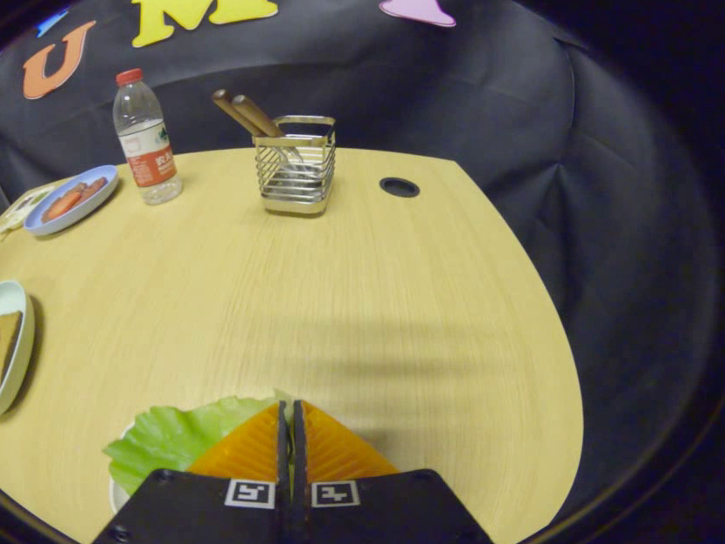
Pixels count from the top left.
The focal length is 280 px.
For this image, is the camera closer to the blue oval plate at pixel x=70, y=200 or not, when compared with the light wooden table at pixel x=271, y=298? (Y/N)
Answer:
N
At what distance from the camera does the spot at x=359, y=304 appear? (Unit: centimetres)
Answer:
22.1 cm
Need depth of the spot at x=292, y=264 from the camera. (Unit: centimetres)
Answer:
24.6 cm
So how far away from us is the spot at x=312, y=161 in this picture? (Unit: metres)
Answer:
0.291 m
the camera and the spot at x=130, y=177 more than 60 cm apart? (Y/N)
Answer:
N
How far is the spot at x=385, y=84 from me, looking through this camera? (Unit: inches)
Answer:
18.6 in
